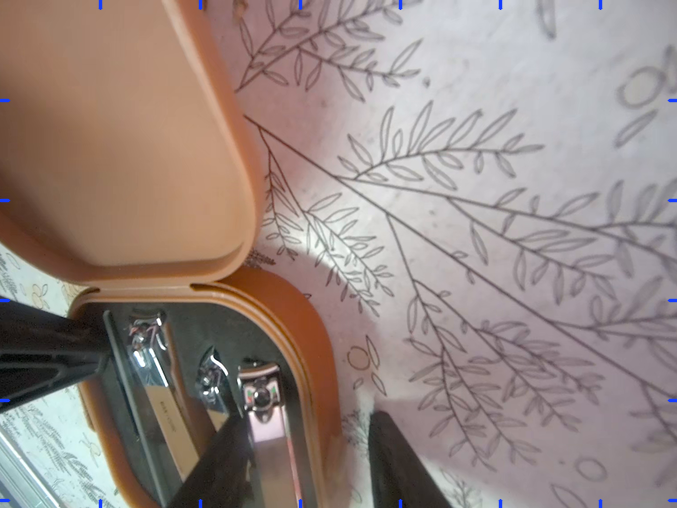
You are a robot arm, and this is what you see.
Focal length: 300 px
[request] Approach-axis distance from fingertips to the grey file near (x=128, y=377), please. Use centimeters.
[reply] 2.1
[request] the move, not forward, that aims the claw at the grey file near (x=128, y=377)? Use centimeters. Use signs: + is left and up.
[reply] [6.8, 0.1]
